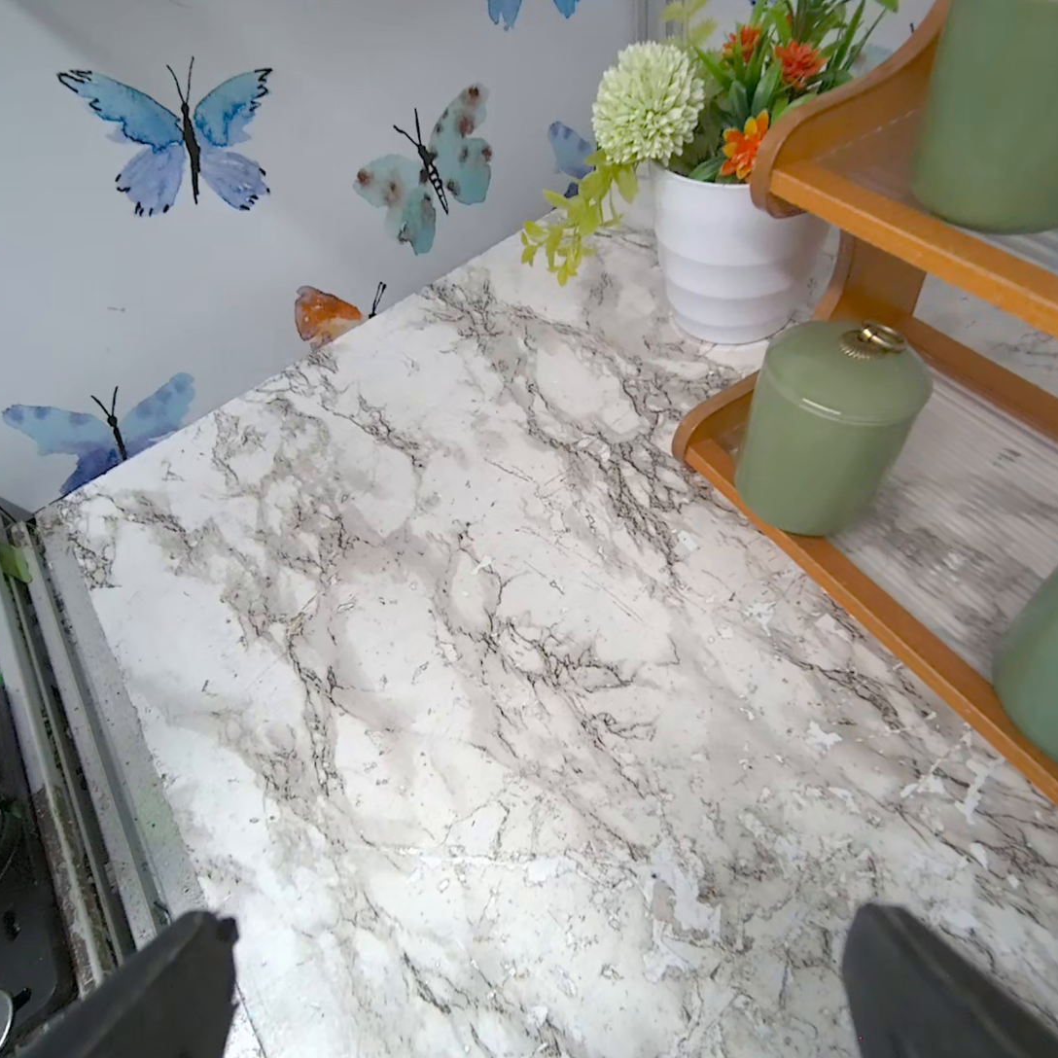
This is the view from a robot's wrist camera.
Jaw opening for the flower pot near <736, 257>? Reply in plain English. The real-world width of the flower pot near <736, 257> is close to 9.8 cm.
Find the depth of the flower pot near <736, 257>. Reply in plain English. From the viewpoint of this photo, the flower pot near <736, 257> is 40.4 cm away.
